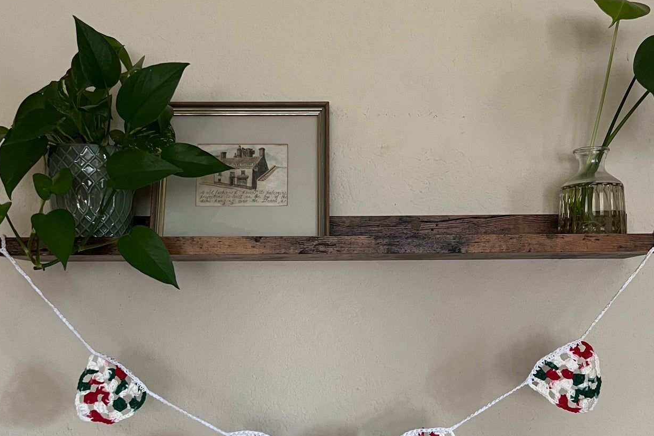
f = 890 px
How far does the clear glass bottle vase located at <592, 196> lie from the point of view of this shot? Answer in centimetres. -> About 119.4 centimetres from the camera.
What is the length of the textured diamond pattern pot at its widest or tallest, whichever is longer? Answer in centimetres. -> I make the textured diamond pattern pot about 13.3 centimetres.
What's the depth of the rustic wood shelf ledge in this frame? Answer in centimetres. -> 114.0 centimetres.
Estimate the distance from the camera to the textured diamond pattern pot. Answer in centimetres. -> 113.2 centimetres or so.
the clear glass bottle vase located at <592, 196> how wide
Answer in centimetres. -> It measures about 8.9 centimetres.
